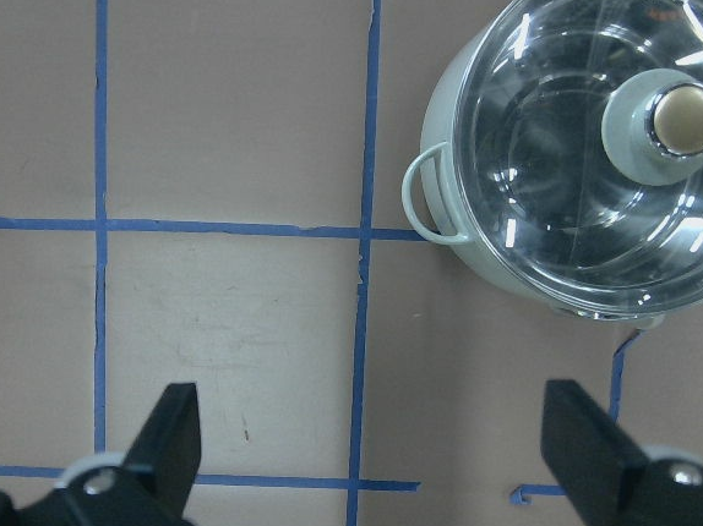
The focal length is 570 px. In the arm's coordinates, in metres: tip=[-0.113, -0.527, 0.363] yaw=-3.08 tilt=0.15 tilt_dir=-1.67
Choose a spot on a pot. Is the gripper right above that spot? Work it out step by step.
Pot: at (561, 165)
Where the gripper would land: (341, 276)
Error right in the picture ≈ 0.166 m
Error up in the picture ≈ 0.090 m
Picture right, in the arm's axes = (cos(yaw), sin(yaw)) = (cos(-3.08), sin(-3.08)) = (-0.998, -0.062)
Picture up, in the arm's axes = (-sin(yaw), cos(yaw)) = (0.062, -0.998)
Move = error right × picture right + error up × picture up = 0.166 × (-0.998, -0.062) + 0.090 × (0.062, -0.998) = (-0.160, -0.100) m
Goal = tip + move = (-0.113, -0.527) + (-0.160, -0.100) = (-0.273, -0.627) m
Distance to move = √((-0.160)² + (-0.100)²) = 0.189 m
Lined up (within 0.02 m)? 0.189 ≥ 0.02, so no
